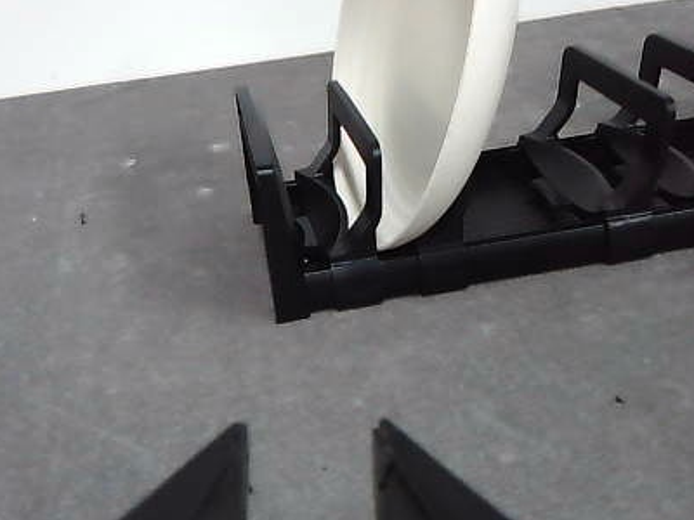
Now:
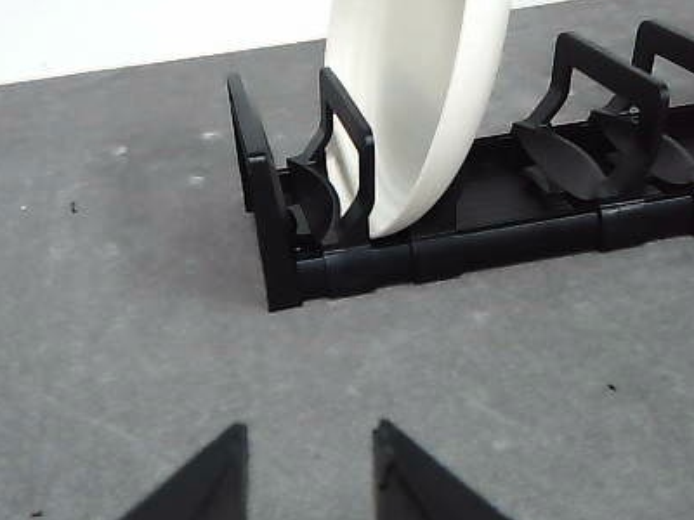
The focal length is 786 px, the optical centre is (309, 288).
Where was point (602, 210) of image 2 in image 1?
[609, 223]
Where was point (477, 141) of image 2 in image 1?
[484, 153]
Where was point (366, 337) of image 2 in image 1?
[373, 349]
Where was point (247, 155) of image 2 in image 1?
[255, 167]
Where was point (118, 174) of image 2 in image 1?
[128, 186]
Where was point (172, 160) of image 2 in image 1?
[181, 172]
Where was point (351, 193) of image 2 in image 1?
[358, 205]
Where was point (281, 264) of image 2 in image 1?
[289, 276]
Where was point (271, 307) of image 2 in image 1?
[279, 319]
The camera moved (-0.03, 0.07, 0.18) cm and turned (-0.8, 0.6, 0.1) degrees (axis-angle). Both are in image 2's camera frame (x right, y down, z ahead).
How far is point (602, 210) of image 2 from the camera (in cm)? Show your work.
In image 1: (609, 223)
Lens distortion: small
With the camera's turn undone = (609, 223) rotated by (0.8, -0.6, -0.1) degrees = (600, 212)
Parallax in x = 600 - 602 = -2 px, too small to triangulate
Depth ≈ 37.8 cm
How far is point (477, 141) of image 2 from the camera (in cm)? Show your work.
In image 1: (484, 153)
Lens distortion: small
With the camera's turn undone = (484, 153) rotated by (0.8, -0.6, -0.1) degrees = (476, 142)
Parallax in x = 476 - 477 = -1 px, too small to triangulate
Depth ≈ 46.1 cm
